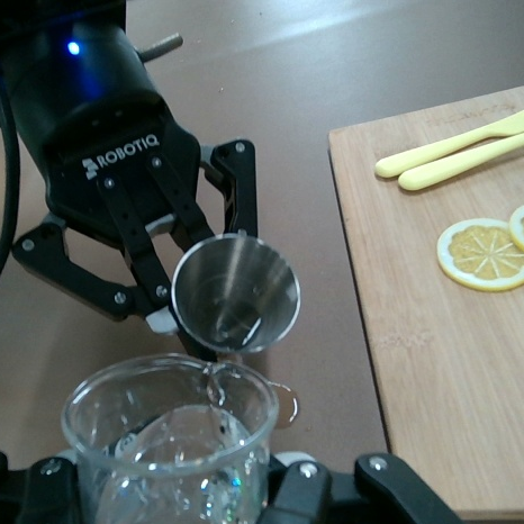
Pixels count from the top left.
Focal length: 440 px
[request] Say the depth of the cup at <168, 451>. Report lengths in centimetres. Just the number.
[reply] 13
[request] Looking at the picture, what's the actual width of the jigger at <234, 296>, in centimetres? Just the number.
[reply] 5
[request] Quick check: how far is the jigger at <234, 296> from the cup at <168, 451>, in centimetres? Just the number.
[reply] 7
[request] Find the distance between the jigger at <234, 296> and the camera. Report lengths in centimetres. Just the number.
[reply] 19
